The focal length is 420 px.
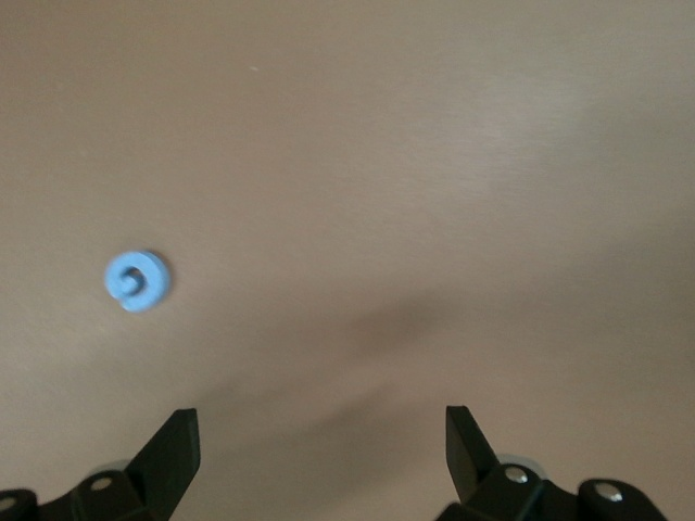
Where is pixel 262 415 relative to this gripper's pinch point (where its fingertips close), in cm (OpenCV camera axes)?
(-3.8, 2.6, 7.2)

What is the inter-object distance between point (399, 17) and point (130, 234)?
0.188m

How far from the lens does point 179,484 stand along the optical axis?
0.427ft

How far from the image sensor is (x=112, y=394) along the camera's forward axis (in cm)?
24.1

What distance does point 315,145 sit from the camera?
22.6cm

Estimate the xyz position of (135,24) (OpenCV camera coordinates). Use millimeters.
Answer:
(-118, -131, 229)

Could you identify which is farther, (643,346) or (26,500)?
(643,346)

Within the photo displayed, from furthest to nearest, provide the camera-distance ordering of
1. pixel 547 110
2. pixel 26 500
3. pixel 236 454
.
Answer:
pixel 236 454
pixel 547 110
pixel 26 500

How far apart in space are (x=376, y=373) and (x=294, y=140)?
0.441 ft

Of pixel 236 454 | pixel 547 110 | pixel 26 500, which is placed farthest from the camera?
pixel 236 454

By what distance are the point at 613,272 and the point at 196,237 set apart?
0.225m

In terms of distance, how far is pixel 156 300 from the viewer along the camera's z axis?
231 millimetres

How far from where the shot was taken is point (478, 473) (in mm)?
112

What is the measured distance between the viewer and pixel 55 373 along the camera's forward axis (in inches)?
9.53

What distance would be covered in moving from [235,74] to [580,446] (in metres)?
0.276

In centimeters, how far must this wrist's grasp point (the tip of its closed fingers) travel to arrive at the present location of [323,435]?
8.0

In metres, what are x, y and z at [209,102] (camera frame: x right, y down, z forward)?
(-0.077, -0.087, 0.228)

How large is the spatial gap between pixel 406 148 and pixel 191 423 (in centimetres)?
16.4

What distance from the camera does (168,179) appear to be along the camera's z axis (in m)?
0.232

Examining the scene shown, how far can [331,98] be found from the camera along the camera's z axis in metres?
0.224

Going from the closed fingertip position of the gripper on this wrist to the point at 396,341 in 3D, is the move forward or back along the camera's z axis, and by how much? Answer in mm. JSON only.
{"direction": "forward", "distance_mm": 65}

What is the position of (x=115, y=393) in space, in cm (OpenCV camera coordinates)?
(-13.5, 7.6, 24.0)

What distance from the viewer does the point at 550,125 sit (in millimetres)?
218

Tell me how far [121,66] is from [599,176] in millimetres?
265

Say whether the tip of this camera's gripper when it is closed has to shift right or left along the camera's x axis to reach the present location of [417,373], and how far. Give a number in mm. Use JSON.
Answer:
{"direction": "right", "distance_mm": 48}

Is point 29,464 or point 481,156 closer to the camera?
point 481,156
